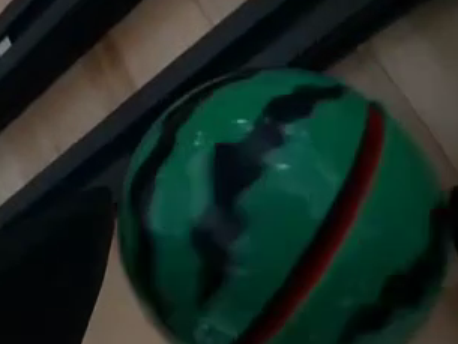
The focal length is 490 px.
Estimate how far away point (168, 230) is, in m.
0.085
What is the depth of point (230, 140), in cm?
8.5
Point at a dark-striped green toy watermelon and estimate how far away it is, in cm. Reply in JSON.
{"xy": [286, 244], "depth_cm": 8.1}
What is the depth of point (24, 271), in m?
0.071
